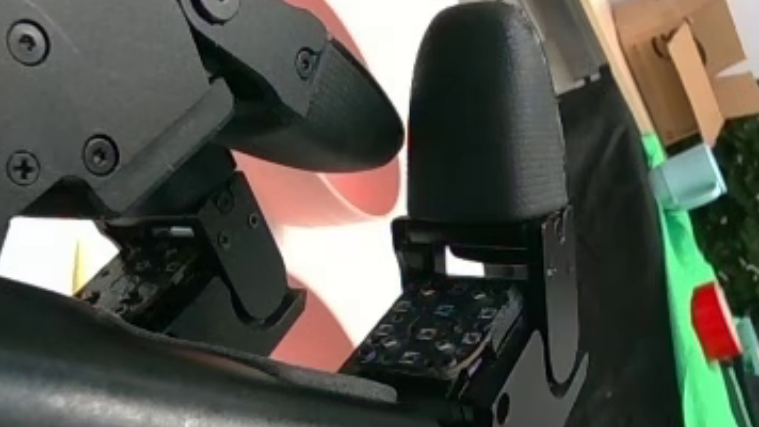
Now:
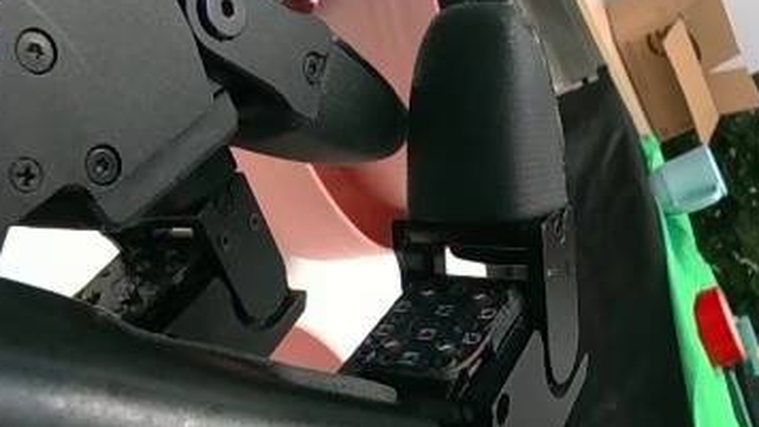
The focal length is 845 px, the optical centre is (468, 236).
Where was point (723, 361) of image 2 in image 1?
[719, 355]
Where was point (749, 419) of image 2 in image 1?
[747, 416]
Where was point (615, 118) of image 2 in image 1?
[616, 115]
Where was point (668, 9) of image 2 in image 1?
[674, 13]
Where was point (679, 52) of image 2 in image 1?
[683, 55]
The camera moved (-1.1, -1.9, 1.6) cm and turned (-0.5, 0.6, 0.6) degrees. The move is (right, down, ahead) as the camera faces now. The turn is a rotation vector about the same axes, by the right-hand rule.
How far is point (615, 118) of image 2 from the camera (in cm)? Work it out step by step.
Same point in image 1: (616, 115)
Lens distortion: small
Without the rotation = (616, 115) rotated by (0.5, -0.6, -0.6) degrees = (606, 106)
Parallax in y = 106 − 118 = -12 px
Pixels from centre = 106 − 236 = -130 px
Depth = (focal length × move down − pixels from centre × move ahead) / parallax = (845 × (-1.9) − (-130) × 1.6) / (-12) = (-1605.5 − (-208)) / (-12) = -1397.5 / (-12) = 116.5 cm
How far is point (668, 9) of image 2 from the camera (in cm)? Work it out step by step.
Same point in image 1: (674, 13)
Lens distortion: small
Without the rotation = (674, 13) rotated by (0.5, -0.6, -0.6) degrees = (663, 4)
Parallax in x = 663 − 668 = -5 px, too small to triangulate
Depth ≈ 221.1 cm
